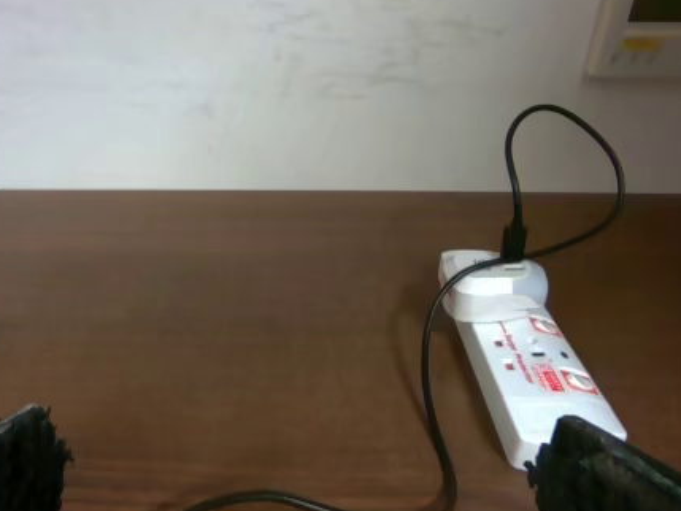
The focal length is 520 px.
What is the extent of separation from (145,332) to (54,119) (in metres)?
0.330

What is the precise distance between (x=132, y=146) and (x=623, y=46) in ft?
1.824

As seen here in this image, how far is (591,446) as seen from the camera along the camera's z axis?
85 millimetres

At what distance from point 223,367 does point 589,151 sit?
0.516 m

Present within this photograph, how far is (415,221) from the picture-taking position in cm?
56.7

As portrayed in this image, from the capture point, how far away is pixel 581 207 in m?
0.617

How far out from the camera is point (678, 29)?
1.859 ft

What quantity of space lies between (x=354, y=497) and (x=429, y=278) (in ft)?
0.762

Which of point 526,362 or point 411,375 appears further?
point 411,375

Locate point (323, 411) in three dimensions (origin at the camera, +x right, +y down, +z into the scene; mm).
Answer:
(-11, 98, 323)

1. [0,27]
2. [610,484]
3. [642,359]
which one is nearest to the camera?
[610,484]

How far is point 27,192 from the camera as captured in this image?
58.8 cm

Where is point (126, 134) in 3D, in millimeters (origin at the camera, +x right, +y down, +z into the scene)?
(-247, -140, 574)

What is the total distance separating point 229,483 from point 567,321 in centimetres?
28.8

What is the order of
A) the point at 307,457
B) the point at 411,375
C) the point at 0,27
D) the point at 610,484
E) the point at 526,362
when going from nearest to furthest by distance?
the point at 610,484 < the point at 307,457 < the point at 526,362 < the point at 411,375 < the point at 0,27

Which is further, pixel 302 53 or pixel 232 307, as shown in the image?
pixel 302 53

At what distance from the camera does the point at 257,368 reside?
0.354 meters

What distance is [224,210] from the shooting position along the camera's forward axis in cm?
57.2

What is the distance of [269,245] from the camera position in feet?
1.662

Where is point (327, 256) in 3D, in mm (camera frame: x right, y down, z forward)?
(-13, 1, 493)

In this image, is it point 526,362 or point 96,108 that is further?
point 96,108

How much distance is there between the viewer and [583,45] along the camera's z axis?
56.8 cm

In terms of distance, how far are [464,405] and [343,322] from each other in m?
0.112
